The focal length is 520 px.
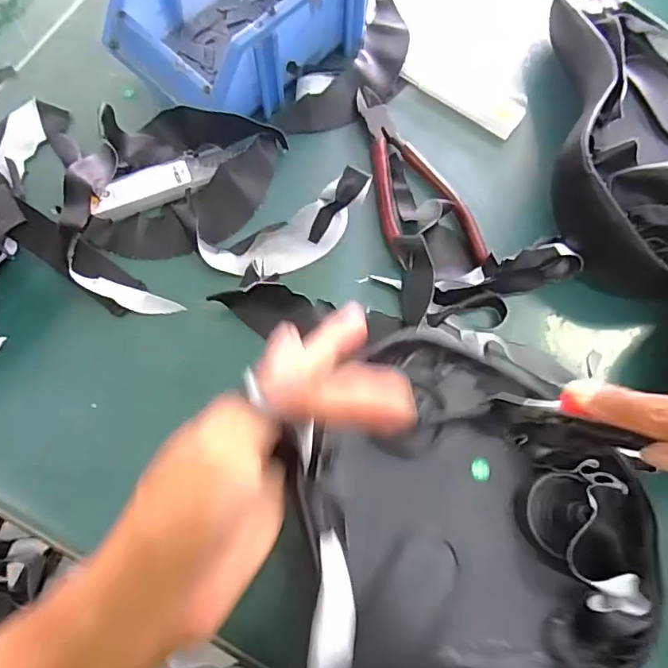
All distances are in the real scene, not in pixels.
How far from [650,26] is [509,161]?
0.131 metres

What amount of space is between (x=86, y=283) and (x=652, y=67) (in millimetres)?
408

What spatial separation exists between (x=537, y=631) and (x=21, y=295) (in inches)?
13.76

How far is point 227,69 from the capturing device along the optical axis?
12.85 inches

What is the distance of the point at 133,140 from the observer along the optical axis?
37.3cm

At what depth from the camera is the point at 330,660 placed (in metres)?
0.234

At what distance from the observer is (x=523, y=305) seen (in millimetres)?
356

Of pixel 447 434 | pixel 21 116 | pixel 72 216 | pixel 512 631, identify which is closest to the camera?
pixel 512 631

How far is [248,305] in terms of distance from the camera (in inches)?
13.52

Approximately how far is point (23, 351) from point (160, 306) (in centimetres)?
8.9

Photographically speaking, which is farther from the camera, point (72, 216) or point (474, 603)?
point (72, 216)

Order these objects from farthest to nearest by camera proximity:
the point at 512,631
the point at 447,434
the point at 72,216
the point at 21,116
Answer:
the point at 21,116 > the point at 72,216 > the point at 447,434 > the point at 512,631

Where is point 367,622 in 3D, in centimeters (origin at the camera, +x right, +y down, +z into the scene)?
(1.6, 13.3, 24.9)

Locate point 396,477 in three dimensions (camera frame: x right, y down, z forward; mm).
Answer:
(32, 72, 268)

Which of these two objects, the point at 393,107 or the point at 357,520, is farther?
the point at 393,107

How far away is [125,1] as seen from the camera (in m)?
0.359

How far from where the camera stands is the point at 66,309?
34.0 centimetres

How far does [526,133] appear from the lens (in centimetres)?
39.6

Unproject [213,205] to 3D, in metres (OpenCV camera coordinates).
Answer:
(-0.082, -0.088, 0.354)

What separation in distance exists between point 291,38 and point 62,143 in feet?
0.608

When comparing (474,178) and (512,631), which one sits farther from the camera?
(474,178)

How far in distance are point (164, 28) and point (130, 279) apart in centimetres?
20.6

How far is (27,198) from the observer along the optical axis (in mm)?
365
